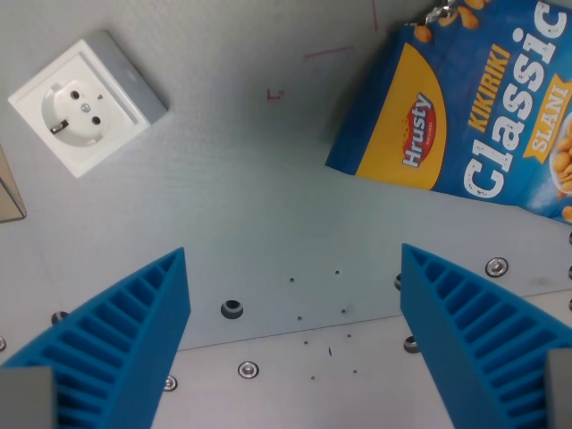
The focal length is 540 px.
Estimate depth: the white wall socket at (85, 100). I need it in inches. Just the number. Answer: 13.3
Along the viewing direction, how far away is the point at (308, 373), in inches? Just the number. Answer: 18.4
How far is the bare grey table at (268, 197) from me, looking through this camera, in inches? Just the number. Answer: 15.7
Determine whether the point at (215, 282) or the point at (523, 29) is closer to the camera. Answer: point at (523, 29)
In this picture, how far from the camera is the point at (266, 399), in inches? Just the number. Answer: 18.8
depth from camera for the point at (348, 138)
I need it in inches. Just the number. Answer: 13.7
